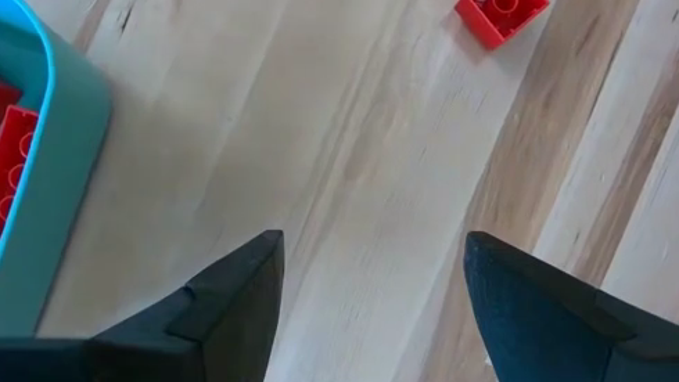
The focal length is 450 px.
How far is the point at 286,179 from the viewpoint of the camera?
0.24m

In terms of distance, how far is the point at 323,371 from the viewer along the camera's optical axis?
0.24 metres

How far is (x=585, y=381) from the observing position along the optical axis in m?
0.07

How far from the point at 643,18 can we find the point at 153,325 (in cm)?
29.3

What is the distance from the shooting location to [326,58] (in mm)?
240

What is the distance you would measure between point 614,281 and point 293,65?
0.21 meters

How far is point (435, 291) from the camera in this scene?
24.6cm

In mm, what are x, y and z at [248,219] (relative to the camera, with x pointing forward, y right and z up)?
(241, -49, -15)

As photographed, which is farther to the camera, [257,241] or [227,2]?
[227,2]

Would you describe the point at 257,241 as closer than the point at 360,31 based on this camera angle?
Yes

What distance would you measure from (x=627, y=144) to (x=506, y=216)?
80 mm

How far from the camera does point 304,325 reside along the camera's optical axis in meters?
0.24

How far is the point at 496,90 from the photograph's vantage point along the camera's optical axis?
244 mm

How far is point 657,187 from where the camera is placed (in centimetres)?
24.9

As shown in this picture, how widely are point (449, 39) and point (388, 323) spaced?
0.16 meters

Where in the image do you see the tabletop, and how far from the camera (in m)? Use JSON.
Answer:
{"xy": [352, 172], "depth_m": 0.242}

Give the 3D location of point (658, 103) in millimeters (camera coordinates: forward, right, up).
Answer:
(248, 180, 49)
